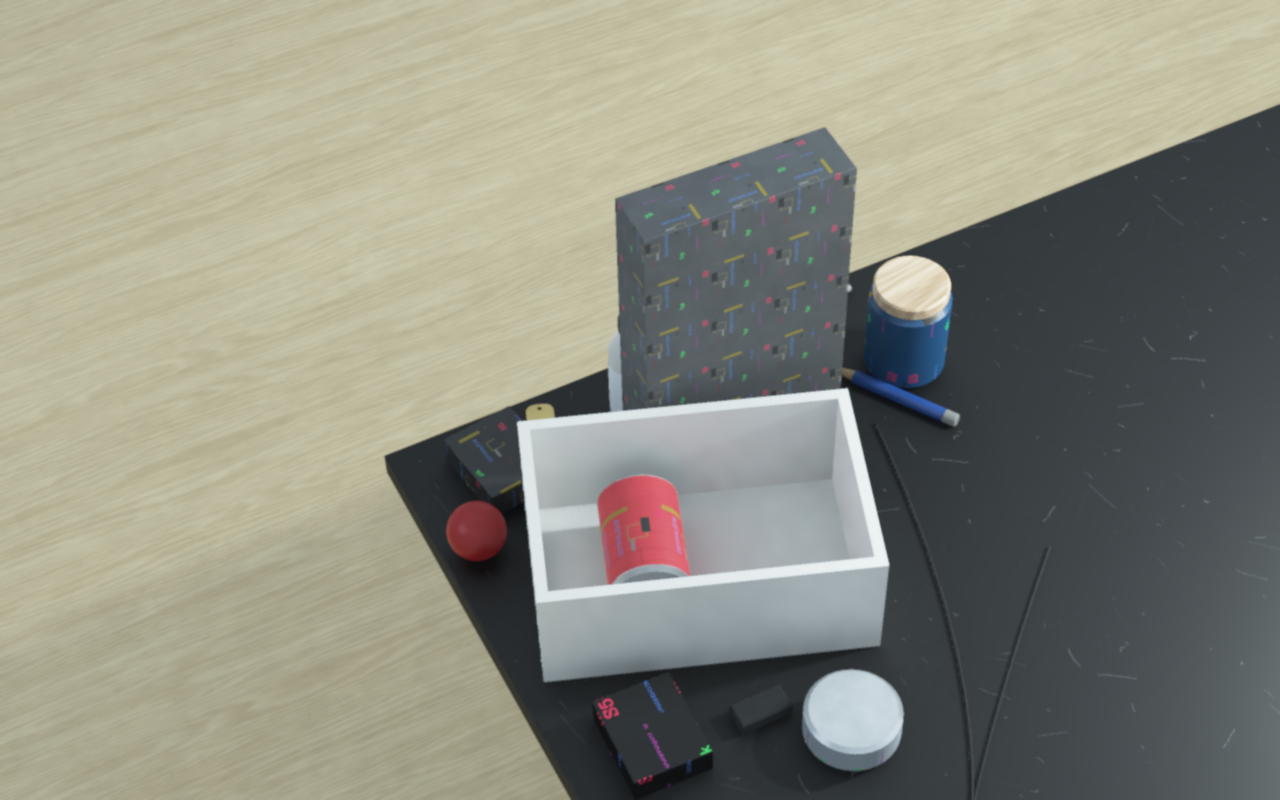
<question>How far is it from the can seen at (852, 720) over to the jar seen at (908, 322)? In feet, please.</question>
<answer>1.3</answer>
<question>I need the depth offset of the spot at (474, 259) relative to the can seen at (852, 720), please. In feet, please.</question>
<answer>4.8</answer>
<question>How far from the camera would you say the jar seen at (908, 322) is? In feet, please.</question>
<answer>7.0</answer>
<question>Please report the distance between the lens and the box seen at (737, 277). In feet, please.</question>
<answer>6.4</answer>
